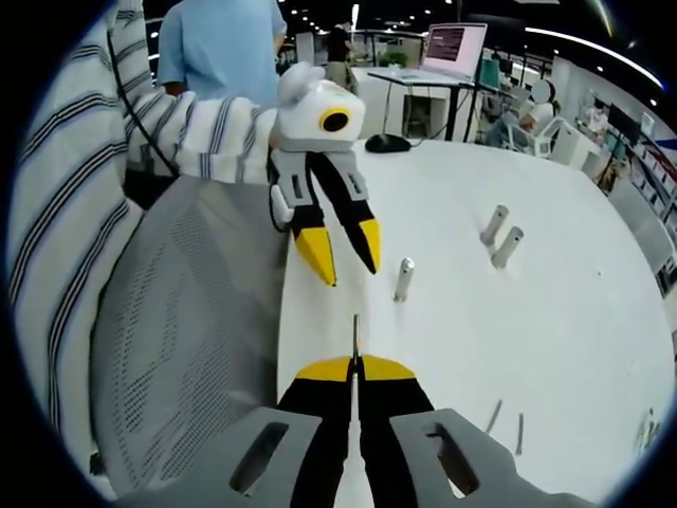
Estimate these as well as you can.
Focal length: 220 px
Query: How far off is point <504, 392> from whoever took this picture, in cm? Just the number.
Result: 16.4
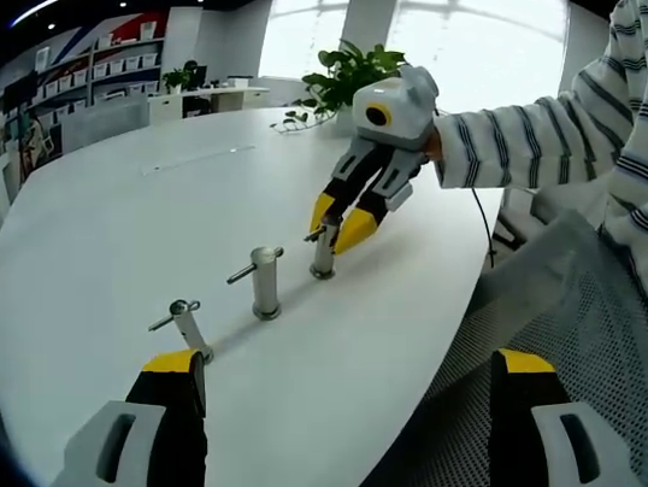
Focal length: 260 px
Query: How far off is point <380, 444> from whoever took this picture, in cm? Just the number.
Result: 13.5
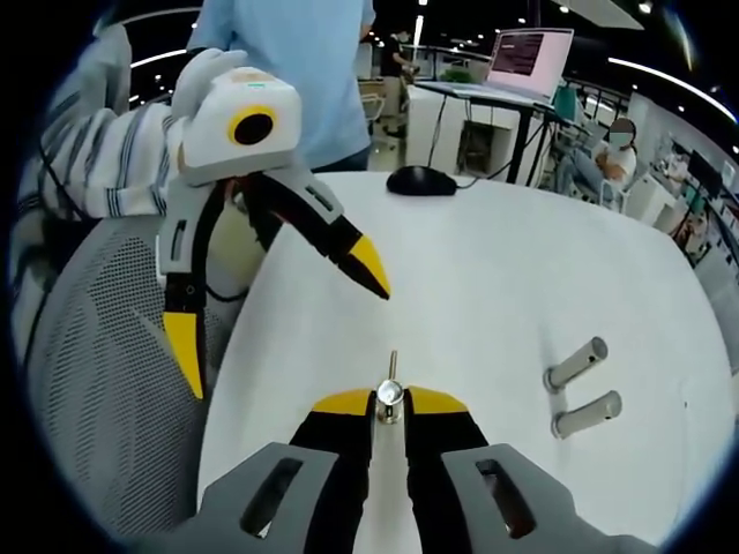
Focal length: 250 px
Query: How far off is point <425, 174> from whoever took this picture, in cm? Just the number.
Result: 34.5
